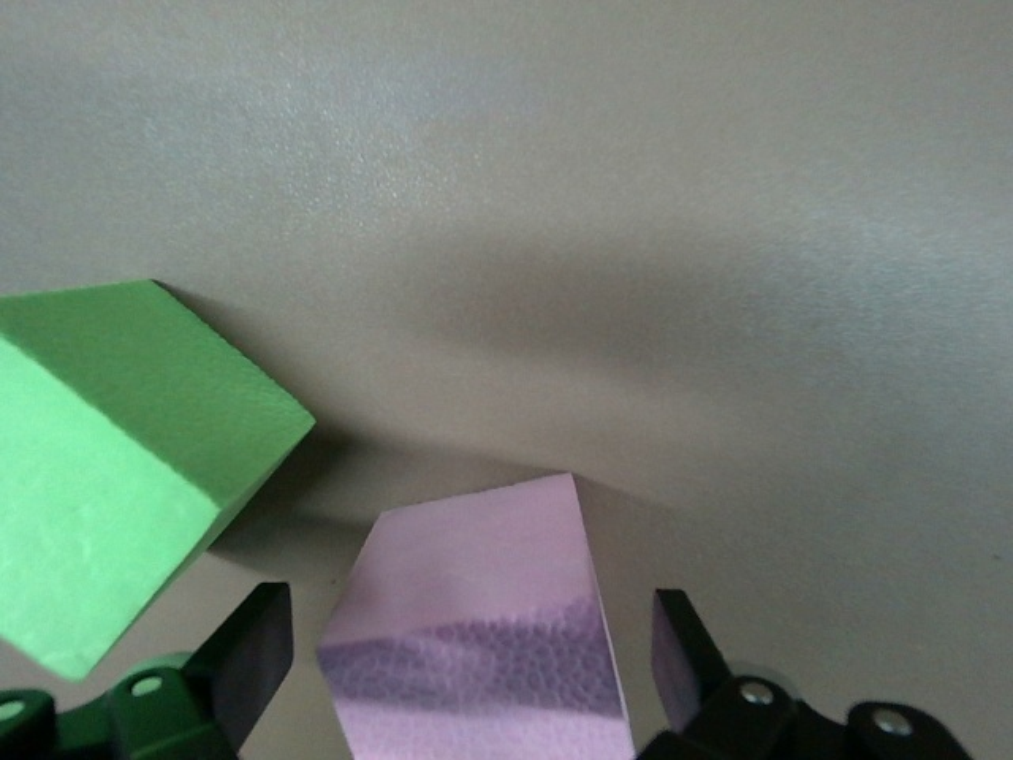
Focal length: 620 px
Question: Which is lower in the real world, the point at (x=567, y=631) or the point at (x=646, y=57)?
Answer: The point at (x=646, y=57).

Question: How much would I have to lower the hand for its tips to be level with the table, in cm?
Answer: ~2.6 centimeters.

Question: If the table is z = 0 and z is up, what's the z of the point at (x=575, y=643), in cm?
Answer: ~6.4 centimeters.

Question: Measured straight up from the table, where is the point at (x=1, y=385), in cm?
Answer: ~6.0 centimeters.

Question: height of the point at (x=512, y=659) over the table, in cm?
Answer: ~6.4 centimeters.

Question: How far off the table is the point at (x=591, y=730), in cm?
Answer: ~6.4 centimeters.

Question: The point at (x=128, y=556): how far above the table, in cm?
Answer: ~6.0 centimeters.

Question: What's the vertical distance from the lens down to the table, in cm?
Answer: ~16.8 centimeters.

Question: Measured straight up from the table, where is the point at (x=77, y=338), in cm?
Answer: ~4.5 centimeters.

